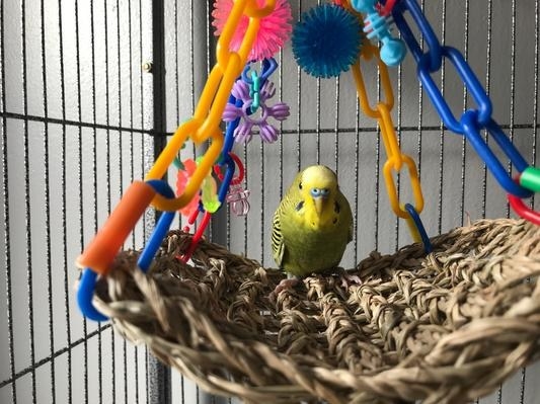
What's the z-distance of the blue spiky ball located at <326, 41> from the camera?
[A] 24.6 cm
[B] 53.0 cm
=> [B]
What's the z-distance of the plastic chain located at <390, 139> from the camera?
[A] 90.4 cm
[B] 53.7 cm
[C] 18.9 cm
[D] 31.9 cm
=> [B]
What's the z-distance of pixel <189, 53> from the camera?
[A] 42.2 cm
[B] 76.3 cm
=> [B]
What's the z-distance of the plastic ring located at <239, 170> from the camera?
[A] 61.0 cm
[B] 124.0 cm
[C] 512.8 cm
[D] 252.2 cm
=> [A]
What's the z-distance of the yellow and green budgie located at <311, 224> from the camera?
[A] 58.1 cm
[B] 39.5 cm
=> [A]
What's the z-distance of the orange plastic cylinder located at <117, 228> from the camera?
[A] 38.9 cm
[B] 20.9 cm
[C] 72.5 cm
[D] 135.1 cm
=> [A]
